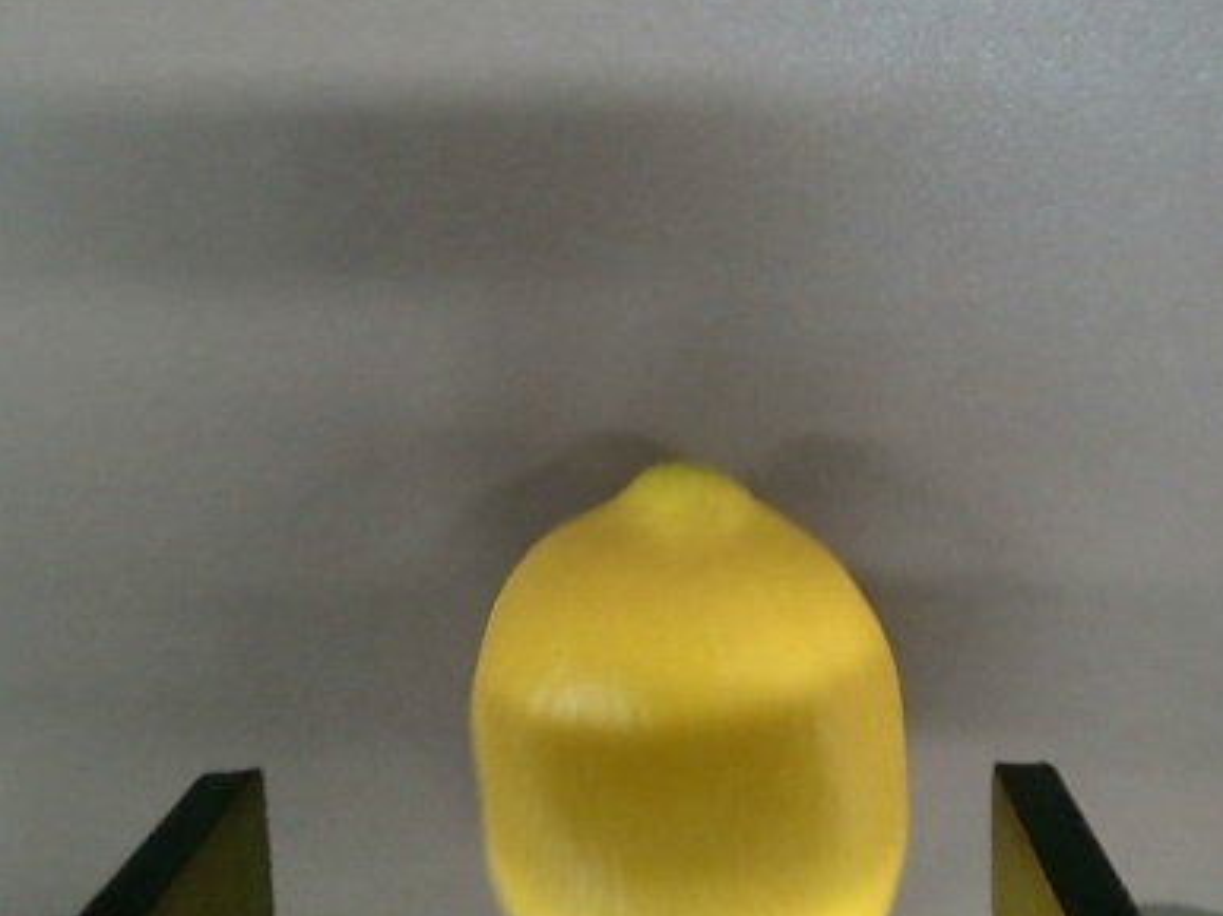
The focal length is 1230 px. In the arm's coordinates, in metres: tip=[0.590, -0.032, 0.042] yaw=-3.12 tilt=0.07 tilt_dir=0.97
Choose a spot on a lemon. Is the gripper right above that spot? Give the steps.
Lemon: pixel (685, 692)
Going straight down, the gripper lands at: (630, 787)
Offset right in the picture ≈ 0.008 m
Offset up in the picture ≈ 0.015 m
Picture right, in the arm's axes = (cos(yaw), sin(yaw)) = (cos(-3.12), sin(-3.12)) = (-1.000, -0.022)
Picture up, in the arm's axes = (-sin(yaw), cos(yaw)) = (0.022, -1.000)
Move = offset right × picture right + offset up × picture up = 0.008 × (-1.000, -0.022) + 0.015 × (0.022, -1.000) = (-0.008, -0.015) m
New position = tip + move = (0.590, -0.032) + (-0.008, -0.015) = (0.582, -0.047) m
Length of the move = √((-0.008)² + (-0.015)²) = 0.017 m
Lined up (within 0.02 m)? 0.017 < 0.02, so yes
